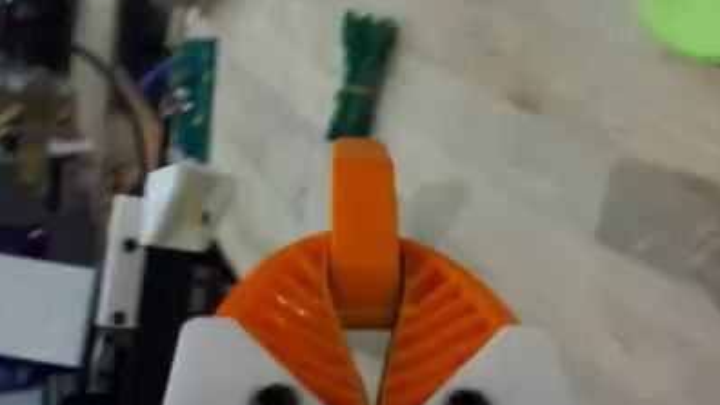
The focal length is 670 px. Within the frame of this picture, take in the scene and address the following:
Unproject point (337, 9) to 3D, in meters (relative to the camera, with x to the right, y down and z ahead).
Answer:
(-0.019, -0.161, 0.561)

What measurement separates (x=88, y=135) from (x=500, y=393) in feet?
8.997

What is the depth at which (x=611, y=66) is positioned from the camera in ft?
1.027

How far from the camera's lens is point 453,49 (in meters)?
0.419

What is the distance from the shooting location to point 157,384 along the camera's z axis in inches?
14.20

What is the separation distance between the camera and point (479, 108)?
0.395 metres

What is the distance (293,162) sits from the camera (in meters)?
0.627

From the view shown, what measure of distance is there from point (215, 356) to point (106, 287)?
0.226m

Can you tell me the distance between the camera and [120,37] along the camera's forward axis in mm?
2160

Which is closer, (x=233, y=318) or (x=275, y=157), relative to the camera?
(x=233, y=318)

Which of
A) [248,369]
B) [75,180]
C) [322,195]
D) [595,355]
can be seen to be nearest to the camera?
[248,369]

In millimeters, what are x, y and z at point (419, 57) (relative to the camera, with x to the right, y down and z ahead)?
(40, -98, 452)

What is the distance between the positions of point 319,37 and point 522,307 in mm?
334

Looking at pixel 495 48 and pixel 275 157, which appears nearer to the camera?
pixel 495 48

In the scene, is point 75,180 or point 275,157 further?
point 75,180

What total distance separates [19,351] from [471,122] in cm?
28.7

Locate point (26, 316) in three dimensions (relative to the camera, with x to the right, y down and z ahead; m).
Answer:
(-0.184, 0.064, 0.364)

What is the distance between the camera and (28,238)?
6.811 ft

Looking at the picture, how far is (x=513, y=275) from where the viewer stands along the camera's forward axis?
36.1 cm

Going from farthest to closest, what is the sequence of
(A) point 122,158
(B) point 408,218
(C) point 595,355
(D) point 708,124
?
(A) point 122,158 > (B) point 408,218 > (C) point 595,355 > (D) point 708,124

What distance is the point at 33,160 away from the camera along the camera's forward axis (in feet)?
9.419

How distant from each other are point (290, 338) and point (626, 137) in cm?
20.7

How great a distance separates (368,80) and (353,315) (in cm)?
32.2
